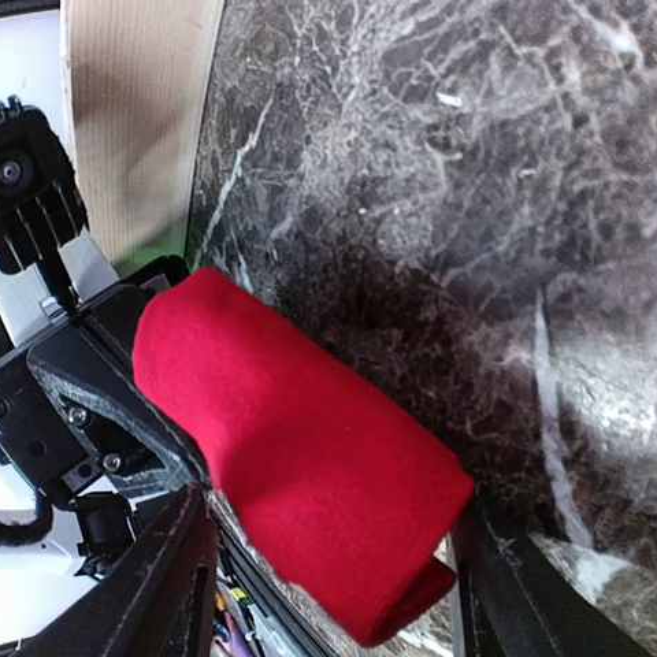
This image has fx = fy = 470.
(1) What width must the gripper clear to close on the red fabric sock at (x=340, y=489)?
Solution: about 3.6 centimeters
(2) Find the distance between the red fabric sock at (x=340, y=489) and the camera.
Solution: about 7.7 centimeters
